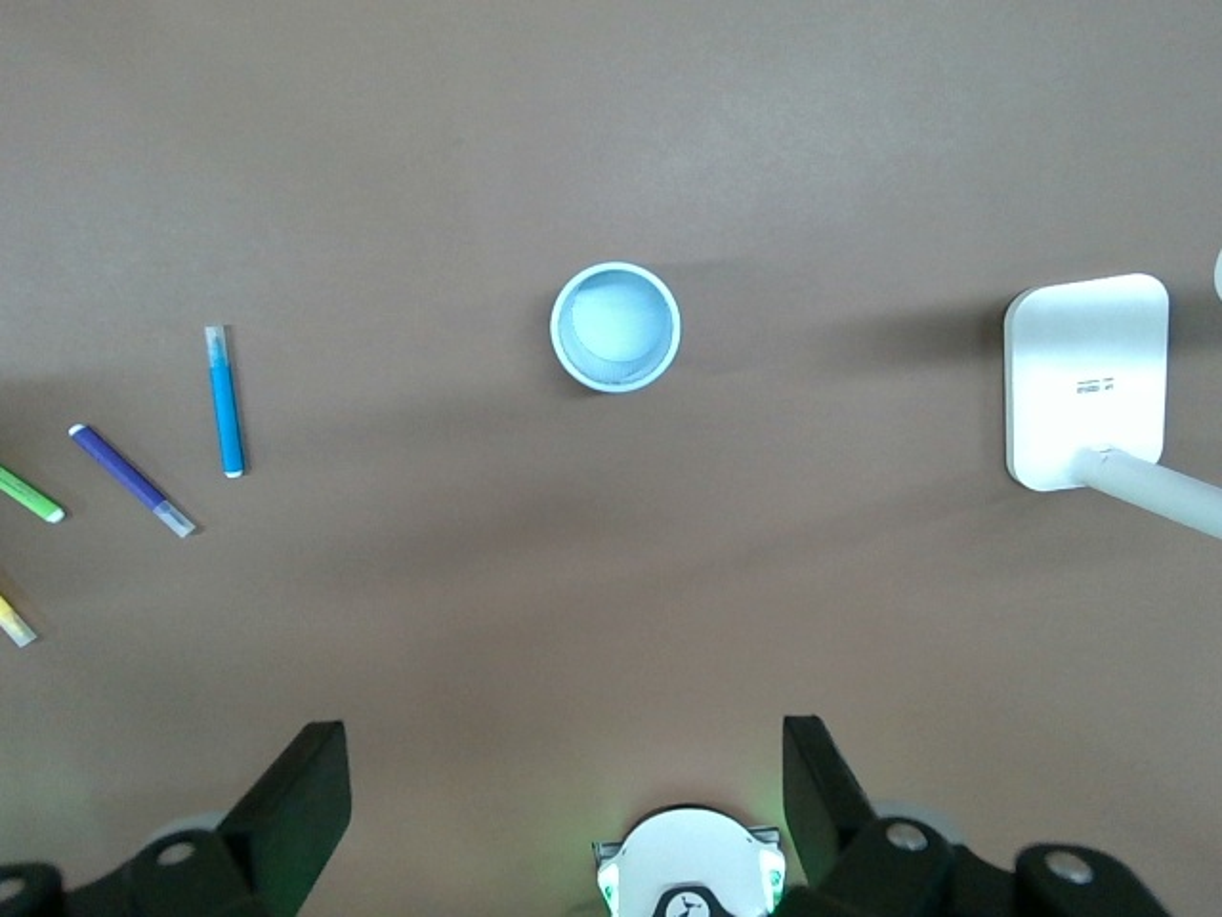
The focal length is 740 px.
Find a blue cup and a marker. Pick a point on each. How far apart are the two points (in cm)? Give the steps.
Blue cup: at (617, 314), depth ~ 58.9 cm
Marker: at (86, 438), depth ~ 64.4 cm
Offset across the image ~ 47.7 cm
Depth offset = 64.4 - 58.9 = 5.5 cm
Total distance = sqrt(offset across the image**2 + depth offset**2) = sqrt(47.7**2 + 5.5**2) = 48.0 cm
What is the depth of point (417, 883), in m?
0.77
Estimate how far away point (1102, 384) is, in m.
0.58
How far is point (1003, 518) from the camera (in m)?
0.64
